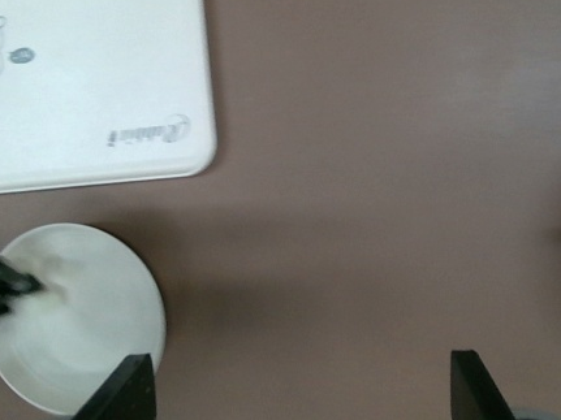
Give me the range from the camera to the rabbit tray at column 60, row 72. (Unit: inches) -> 20.6 inches.
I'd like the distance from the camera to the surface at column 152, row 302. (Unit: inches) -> 20.4 inches.
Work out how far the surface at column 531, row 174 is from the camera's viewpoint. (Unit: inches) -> 17.2 inches.
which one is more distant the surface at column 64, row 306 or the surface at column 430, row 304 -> The surface at column 64, row 306.
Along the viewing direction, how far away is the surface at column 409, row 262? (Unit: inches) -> 18.6 inches.
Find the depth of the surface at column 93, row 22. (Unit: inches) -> 20.1 inches.
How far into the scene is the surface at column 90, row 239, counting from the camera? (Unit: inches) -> 20.7 inches.
